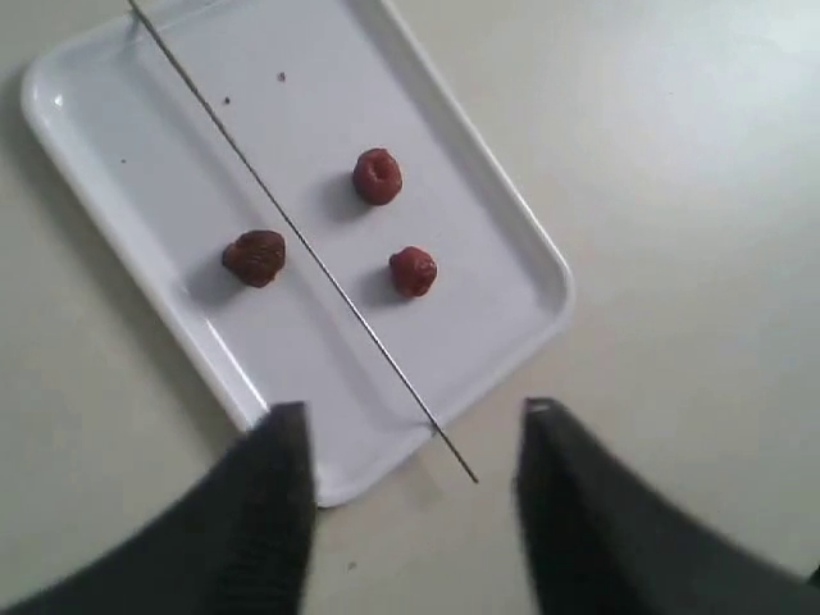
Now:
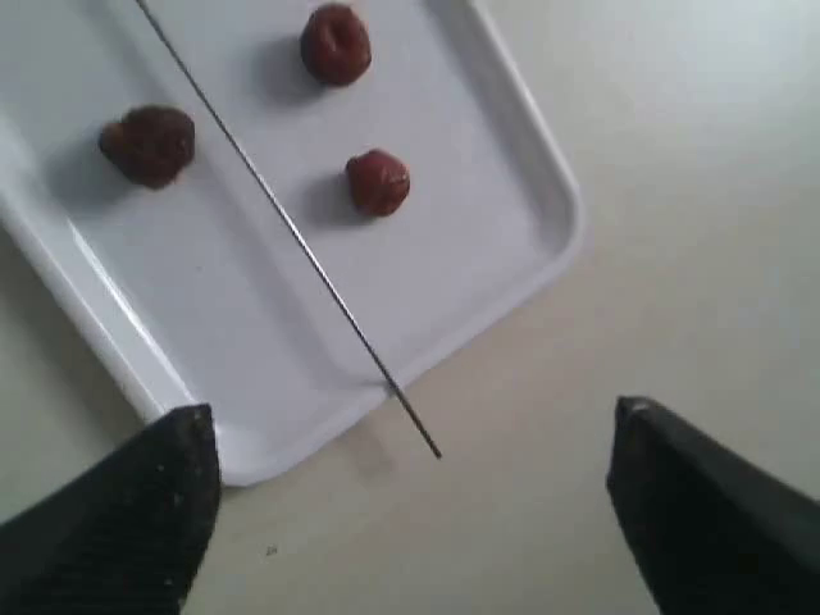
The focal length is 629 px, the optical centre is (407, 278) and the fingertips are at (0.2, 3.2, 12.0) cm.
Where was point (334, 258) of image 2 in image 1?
[385, 330]
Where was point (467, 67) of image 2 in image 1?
[473, 184]
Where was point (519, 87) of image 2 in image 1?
[514, 195]
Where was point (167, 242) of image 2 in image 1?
[268, 324]
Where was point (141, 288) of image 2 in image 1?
[252, 358]
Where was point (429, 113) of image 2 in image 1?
[447, 219]
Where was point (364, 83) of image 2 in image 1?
[398, 202]
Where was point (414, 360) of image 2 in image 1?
[450, 405]
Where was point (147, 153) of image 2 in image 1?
[254, 263]
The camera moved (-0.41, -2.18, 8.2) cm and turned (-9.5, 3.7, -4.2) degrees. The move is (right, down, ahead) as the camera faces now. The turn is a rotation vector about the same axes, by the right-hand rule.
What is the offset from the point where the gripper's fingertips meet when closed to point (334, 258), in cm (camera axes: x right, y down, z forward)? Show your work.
In image 1: (385, 330)
Lens distortion: small
Corrected for the turn = (385, 330) rotated by (9.5, -3.7, 4.2) degrees = (344, 222)
Parallax in y = 222 - 258 = -36 px
Pixels from centre = 222 - 278 = -56 px
Depth = (focal length × move down - pixels from centre × move ahead) / parallax = (629 × (-2.18) - (-56) × 8.2) / (-36) = (-1371.22 - (-459.2)) / (-36) = -912.02 / (-36) = 25.3 cm
Right of the camera = (x - centre x) × depth / focal length = (334 - 407) × 25.3 / 629 = -2.9 cm
Down from the camera = (y - centre y) × depth / focal length = (258 - 278) × 25.3 / 629 = -0.8 cm
From the fingertips = (right, down, depth) - fingertips = (-2.9, -0.8, 25.3) - (0.2, 3.2, 12.0) = (-3.1, -4.0, 13.3) cm
Would closing now pinch that exact spot? no
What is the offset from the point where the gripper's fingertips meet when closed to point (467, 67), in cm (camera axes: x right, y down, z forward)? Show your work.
In image 1: (473, 184)
Lens distortion: small
Corrected for the turn = (473, 184) rotated by (9.5, -3.7, 4.2) degrees = (445, 78)
Parallax in x = 445 - 467 = -22 px
Pixels from centre = 445 - 407 = 38 px
Depth = (focal length × move right - pixels from centre × move ahead) / parallax = (629 × (-0.41) - 38 × 8.2) / (-22) = (-257.89 - 311.6) / (-22) = -569.49 / (-22) = 25.9 cm
Right of the camera = (x - centre x) × depth / focal length = (467 - 407) × 25.9 / 629 = 2.5 cm
Down from the camera = (y - centre y) × depth / focal length = (67 - 278) × 25.9 / 629 = -8.7 cm
From the fingertips = (right, down, depth) - fingertips = (2.5, -8.7, 25.9) - (0.2, 3.2, 12.0) = (2.3, -11.9, 13.9) cm
Would closing now pinch that exact spot? no
